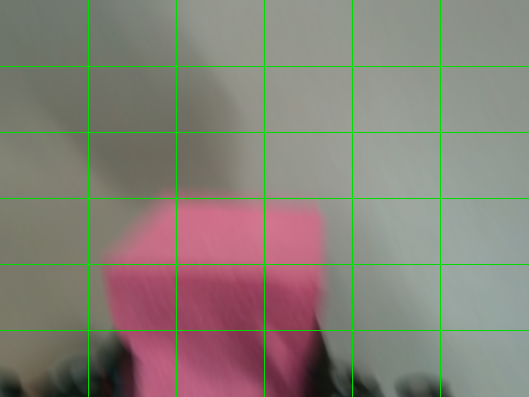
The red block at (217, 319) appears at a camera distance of 12.4cm.
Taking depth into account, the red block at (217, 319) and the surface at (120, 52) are 18.3cm apart.
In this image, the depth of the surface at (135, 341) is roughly 13.5cm.
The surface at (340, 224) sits 28.0cm from the camera.
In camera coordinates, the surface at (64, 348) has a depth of 30.5cm.
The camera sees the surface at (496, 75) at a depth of 25.5cm.
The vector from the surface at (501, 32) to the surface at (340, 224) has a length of 14.0cm.
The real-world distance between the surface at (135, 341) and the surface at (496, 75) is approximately 23.6cm.
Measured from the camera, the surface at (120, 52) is 24.9cm away.
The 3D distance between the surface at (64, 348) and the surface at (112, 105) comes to 17.0cm.
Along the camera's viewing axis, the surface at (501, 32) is 24.8cm out.
